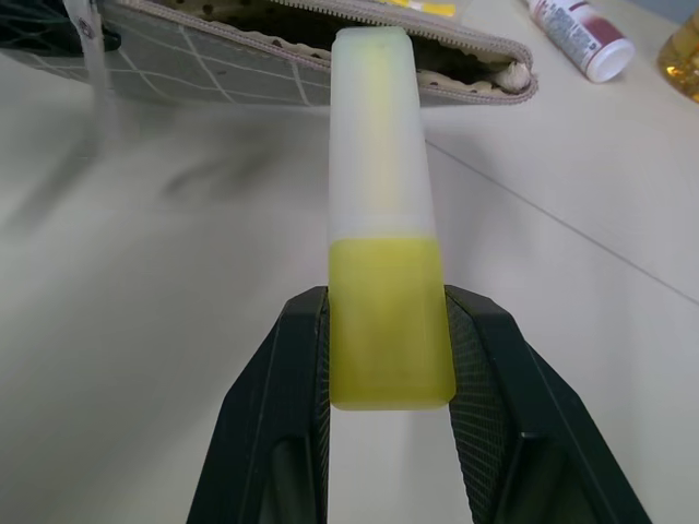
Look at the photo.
By my estimate, point [206, 237] is 21 cm from the camera.
The camera sees point [629, 418] at a depth of 20 cm.
The distance between the camera and point [22, 239] comes out to 19 cm.
